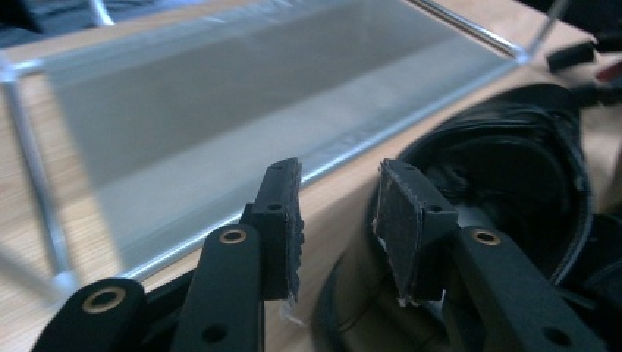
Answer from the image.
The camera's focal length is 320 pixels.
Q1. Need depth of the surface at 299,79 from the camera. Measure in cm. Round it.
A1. Looks like 31 centimetres.

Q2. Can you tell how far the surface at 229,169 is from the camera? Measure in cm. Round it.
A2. 24 centimetres, roughly.

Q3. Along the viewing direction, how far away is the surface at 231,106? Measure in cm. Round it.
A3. I'd estimate 28 centimetres.

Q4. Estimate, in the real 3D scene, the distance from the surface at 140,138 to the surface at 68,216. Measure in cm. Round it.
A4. The distance is about 8 centimetres.

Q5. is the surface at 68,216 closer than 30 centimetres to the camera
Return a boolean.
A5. True

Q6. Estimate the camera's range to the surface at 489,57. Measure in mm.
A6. I'd say 356 millimetres.

